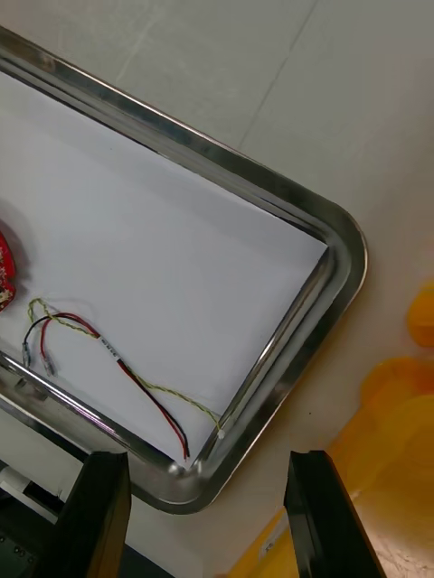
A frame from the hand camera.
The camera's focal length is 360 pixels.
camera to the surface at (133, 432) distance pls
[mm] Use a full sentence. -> The distance from the camera to the surface at (133, 432) is 299 millimeters.
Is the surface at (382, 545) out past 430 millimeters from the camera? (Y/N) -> N
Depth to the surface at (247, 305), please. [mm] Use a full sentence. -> Looking through the camera, the surface at (247, 305) is about 256 millimeters away.
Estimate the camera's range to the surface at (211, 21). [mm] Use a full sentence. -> The camera is separated from the surface at (211, 21) by 227 millimeters.
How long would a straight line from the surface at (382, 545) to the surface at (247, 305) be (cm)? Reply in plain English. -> Straight-line distance, the surface at (382, 545) to the surface at (247, 305): 21.7 centimeters.
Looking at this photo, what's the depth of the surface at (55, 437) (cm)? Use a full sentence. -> The camera sees the surface at (55, 437) at a depth of 28.3 centimeters.
